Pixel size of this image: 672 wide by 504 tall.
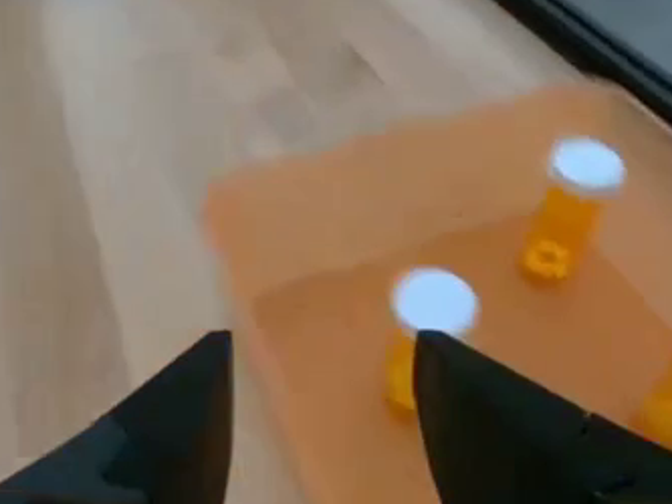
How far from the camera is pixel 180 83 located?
1.284 feet

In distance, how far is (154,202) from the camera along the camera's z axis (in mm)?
325

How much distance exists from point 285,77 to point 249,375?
0.679 ft

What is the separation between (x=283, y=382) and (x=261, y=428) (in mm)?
22

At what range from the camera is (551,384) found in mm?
266

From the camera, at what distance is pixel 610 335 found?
28.2 cm

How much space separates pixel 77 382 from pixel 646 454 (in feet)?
0.768

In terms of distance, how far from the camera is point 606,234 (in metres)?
0.319

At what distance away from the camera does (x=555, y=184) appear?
26.2 centimetres

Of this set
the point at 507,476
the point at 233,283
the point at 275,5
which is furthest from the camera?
the point at 275,5

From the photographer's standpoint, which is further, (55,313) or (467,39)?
(467,39)

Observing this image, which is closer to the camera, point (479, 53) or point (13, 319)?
point (13, 319)

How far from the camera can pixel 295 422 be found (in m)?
0.250

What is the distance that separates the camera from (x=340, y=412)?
0.254 m

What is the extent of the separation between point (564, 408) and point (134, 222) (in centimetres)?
26.9

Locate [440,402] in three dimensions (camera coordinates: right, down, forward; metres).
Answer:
(0.014, 0.021, 0.095)

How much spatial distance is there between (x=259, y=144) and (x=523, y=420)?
0.978 feet

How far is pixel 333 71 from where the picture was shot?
1.317 feet

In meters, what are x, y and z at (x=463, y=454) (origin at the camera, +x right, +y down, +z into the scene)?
(0.016, 0.027, 0.089)

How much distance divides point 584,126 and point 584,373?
0.107m

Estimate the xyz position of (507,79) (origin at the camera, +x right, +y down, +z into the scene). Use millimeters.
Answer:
(100, -102, 398)

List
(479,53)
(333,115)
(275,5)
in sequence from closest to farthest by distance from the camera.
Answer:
(333,115) → (479,53) → (275,5)

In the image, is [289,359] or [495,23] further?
[495,23]
